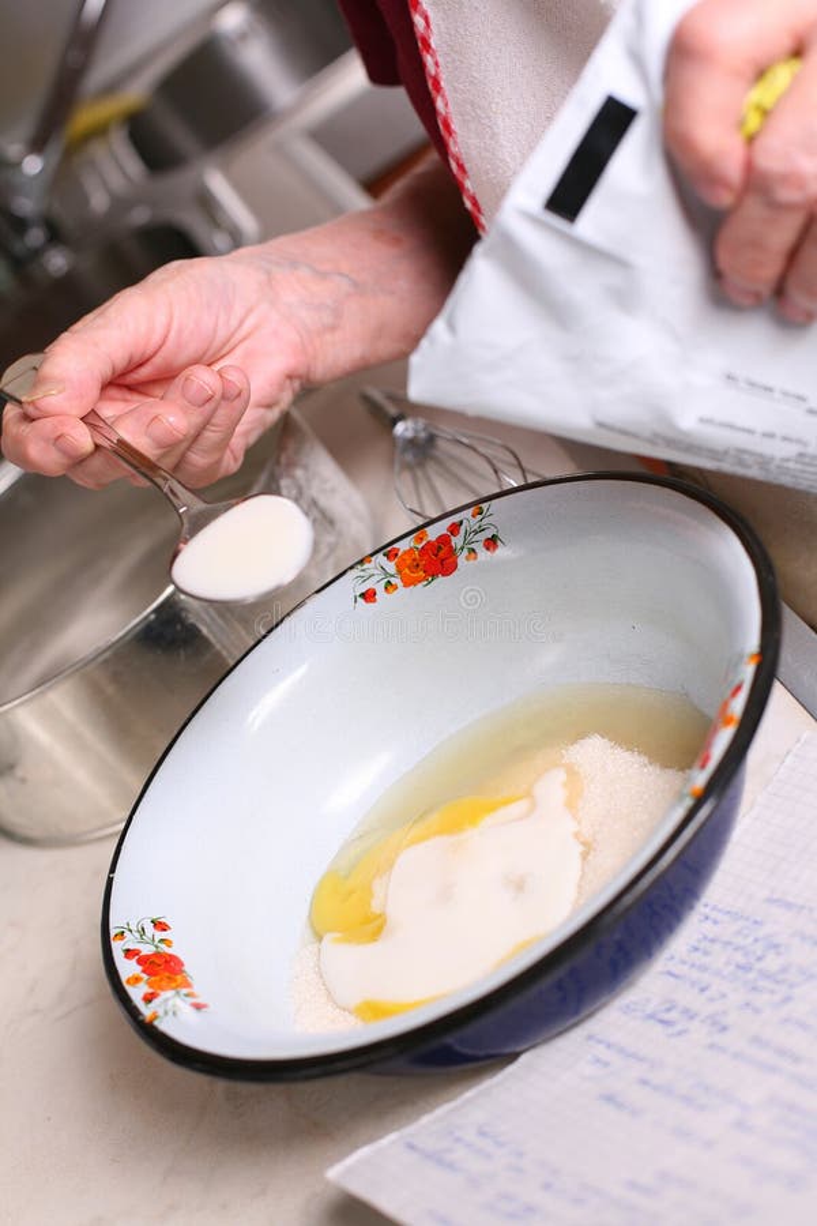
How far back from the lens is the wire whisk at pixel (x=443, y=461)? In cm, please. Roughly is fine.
The camera is 84 cm from the wire whisk at pixel (x=443, y=461).

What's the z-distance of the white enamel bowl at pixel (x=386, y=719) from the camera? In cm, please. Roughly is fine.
Somewhere near 69 cm.

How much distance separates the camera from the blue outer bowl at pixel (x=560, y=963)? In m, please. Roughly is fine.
I'd estimate 0.51 m.

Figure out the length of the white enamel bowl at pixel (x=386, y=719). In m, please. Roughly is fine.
It's about 0.28 m long.

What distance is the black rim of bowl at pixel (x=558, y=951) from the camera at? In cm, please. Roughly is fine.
Roughly 51 cm.

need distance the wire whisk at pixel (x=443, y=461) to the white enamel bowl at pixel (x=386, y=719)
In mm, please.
approx 182 mm

